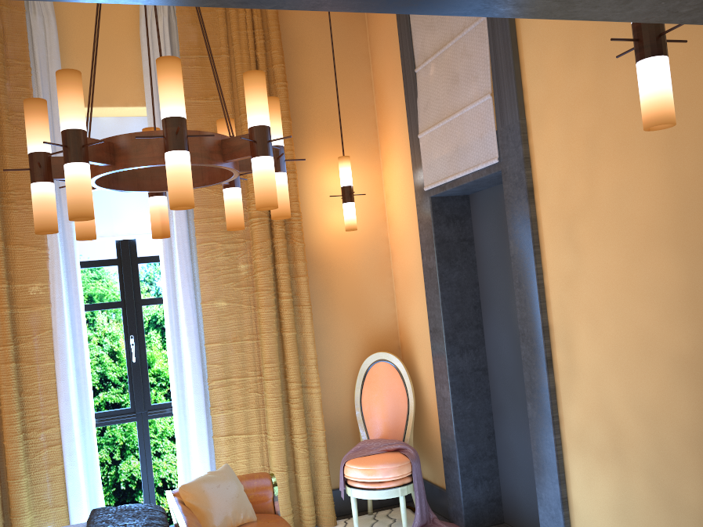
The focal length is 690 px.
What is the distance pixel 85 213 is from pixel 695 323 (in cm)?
227

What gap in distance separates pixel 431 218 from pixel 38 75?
2.68 m

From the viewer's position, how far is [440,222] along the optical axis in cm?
453

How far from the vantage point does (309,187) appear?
5093 mm

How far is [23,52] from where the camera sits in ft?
14.3

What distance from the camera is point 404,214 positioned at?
16.4ft

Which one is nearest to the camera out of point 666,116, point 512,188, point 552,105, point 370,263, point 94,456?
point 666,116

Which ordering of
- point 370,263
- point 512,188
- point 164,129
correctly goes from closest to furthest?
point 164,129
point 512,188
point 370,263

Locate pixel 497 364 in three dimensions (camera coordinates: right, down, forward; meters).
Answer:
(0.93, 0.65, 4.45)

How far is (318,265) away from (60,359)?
1.85m

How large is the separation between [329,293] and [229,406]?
109 centimetres

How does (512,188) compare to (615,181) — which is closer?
(615,181)

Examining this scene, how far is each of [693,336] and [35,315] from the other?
143 inches

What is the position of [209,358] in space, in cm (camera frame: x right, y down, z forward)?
(-95, 64, 463)

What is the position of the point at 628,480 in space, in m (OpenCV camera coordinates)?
(1.21, 0.94, 3.04)

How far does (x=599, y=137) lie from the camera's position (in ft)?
9.98

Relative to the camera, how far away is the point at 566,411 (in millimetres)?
3412

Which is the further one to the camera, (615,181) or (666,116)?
(615,181)

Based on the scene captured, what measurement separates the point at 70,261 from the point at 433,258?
7.68ft

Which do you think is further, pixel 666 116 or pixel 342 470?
pixel 342 470

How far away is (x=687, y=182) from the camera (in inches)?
103

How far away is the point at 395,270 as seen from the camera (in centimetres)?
522

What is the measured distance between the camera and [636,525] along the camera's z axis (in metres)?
3.01
